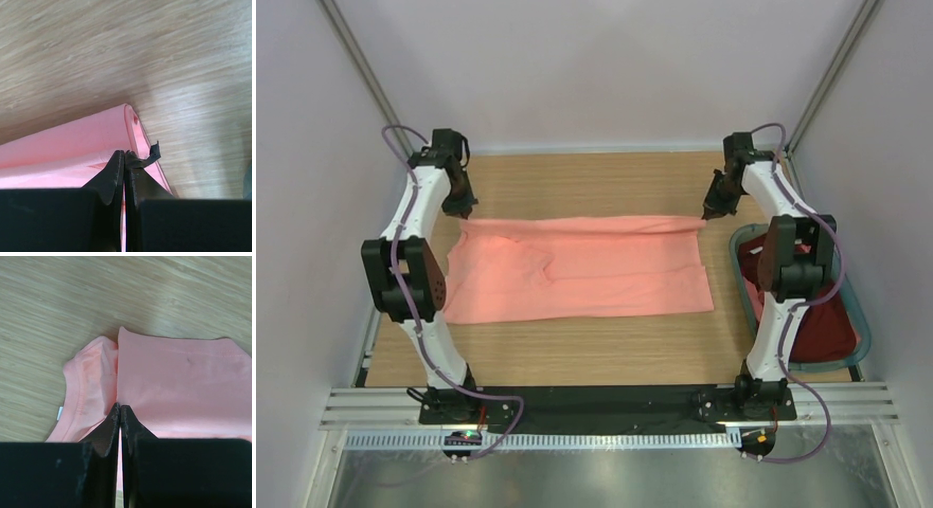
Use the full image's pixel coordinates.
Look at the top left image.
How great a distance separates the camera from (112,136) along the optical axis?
179 millimetres

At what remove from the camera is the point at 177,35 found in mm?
169

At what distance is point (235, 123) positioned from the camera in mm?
194

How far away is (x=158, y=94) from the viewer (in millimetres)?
197

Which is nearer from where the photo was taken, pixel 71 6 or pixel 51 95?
pixel 71 6

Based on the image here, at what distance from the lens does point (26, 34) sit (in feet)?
0.645

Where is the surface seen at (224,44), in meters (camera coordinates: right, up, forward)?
(0.073, 0.060, 0.164)

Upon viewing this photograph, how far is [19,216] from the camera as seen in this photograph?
3.2 centimetres

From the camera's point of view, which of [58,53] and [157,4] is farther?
[58,53]

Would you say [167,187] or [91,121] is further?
[167,187]

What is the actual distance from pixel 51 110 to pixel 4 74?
5.7cm

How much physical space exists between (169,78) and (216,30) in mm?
49

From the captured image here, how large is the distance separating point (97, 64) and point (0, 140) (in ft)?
0.560

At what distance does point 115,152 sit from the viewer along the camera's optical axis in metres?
0.135

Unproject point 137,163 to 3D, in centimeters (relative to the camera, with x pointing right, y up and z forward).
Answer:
(0.6, -1.9, 11.2)

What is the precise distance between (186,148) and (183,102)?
0.050m

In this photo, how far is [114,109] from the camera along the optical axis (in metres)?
0.186

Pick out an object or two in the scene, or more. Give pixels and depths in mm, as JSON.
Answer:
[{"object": "pink hem", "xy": [59, 145], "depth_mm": 210}]
